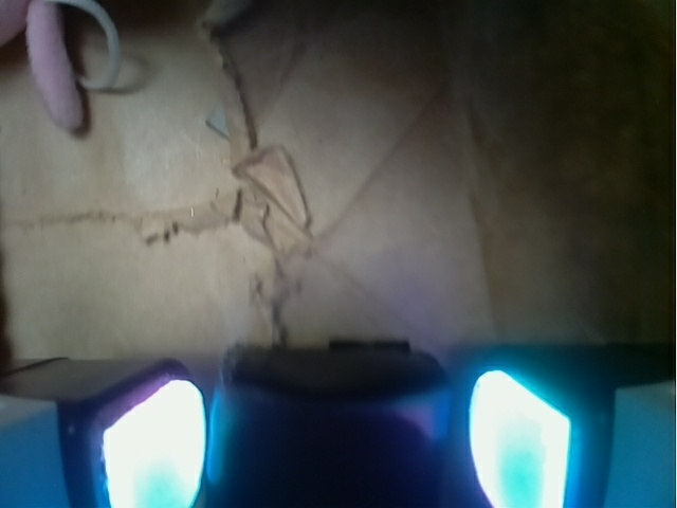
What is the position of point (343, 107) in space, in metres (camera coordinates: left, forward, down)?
(-0.005, 0.082, -0.036)

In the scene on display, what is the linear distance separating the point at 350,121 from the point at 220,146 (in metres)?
0.031

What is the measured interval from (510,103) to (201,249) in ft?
0.265

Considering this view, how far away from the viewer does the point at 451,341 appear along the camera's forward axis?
0.269 ft

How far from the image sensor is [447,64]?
81 mm

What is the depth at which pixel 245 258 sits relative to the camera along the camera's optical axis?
83 mm

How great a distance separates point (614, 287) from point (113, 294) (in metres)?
0.118

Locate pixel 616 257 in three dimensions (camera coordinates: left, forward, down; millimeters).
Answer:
(-69, 77, 0)

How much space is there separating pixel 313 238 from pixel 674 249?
0.282ft

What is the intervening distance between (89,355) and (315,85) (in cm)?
8.4

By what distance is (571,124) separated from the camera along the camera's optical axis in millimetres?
78

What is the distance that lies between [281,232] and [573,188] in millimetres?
69

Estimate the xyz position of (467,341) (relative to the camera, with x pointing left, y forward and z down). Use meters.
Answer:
(-0.034, 0.082, 0.019)

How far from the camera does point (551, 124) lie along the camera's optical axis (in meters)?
0.078

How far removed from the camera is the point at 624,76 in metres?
0.076

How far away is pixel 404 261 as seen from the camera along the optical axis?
82 mm

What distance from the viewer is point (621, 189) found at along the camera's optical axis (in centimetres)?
7.7

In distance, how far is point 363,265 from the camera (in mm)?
83
